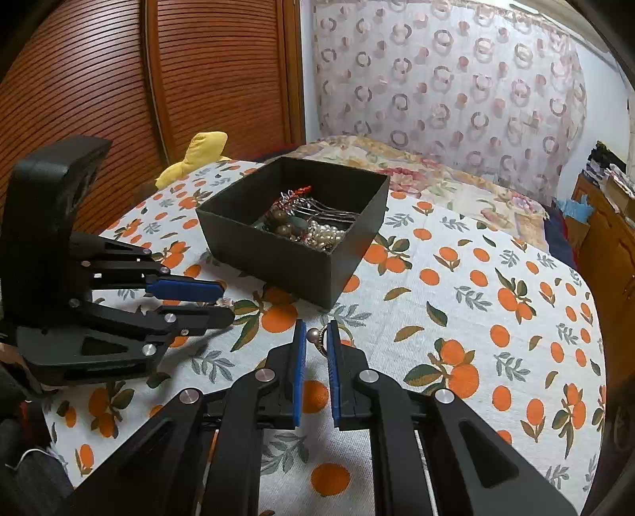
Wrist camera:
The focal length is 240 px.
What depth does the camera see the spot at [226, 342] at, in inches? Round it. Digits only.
6
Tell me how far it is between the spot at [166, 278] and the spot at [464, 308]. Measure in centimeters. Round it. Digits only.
23
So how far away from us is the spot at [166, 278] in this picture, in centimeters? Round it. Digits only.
15
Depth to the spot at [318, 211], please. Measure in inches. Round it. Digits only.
10
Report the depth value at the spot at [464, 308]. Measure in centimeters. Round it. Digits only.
17
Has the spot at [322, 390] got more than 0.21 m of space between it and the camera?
No.
